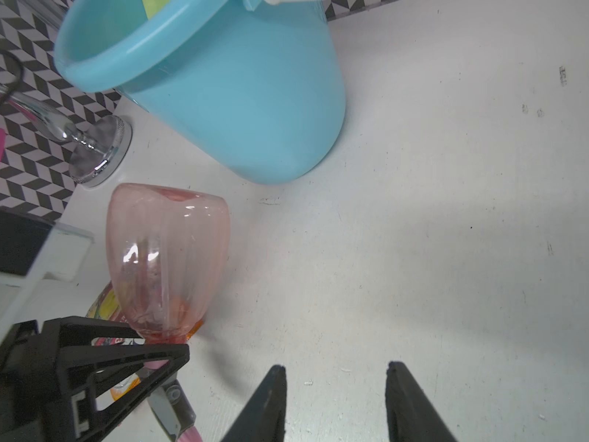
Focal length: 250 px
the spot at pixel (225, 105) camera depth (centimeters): 18
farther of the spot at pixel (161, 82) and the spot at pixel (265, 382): spot at pixel (161, 82)
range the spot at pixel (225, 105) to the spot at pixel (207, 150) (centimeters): 6
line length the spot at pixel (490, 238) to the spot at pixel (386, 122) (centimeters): 15
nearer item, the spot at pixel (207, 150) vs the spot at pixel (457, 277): spot at pixel (457, 277)
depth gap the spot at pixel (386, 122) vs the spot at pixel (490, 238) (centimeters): 8
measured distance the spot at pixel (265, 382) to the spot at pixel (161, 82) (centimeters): 17
